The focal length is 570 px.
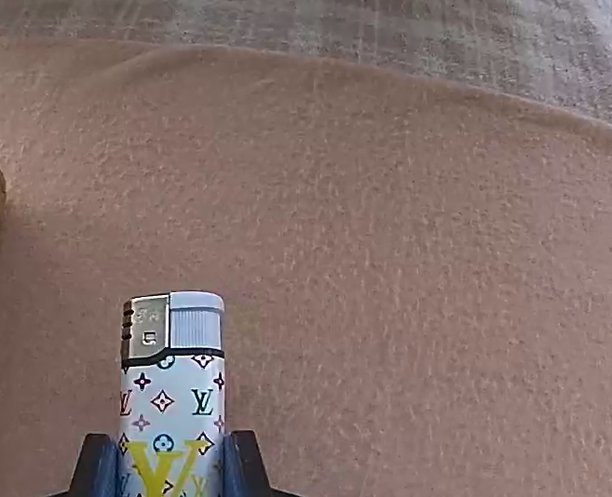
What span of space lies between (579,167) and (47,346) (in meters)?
0.19

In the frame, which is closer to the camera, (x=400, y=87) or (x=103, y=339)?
(x=103, y=339)

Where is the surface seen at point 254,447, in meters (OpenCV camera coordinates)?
(-0.009, 0.038, 0.106)

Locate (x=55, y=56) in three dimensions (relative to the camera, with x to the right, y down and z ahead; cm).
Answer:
(-9.4, -7.8, 20.2)

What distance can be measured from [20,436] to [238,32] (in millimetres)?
166

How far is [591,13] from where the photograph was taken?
0.24m

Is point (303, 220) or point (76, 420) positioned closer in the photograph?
point (76, 420)

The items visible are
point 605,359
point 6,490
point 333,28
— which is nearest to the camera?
point 6,490

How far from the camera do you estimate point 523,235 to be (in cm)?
18.0

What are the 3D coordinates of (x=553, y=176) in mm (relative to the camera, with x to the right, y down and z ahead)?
(89, -27, 192)

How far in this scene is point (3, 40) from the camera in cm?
20.7

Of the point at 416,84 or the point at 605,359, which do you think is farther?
the point at 416,84

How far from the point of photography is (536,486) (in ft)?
0.47

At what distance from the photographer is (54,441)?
5.46 inches

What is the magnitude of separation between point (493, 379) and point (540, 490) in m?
0.04

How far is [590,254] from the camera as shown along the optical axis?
0.18m

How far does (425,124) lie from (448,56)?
42 millimetres

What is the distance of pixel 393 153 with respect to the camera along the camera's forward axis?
0.19 metres

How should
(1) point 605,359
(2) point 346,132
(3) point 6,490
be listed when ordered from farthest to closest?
1. (2) point 346,132
2. (1) point 605,359
3. (3) point 6,490

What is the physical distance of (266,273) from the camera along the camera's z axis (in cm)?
16.6

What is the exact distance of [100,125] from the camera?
187 millimetres

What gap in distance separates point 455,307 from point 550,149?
3.04 inches

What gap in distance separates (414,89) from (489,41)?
0.177 feet
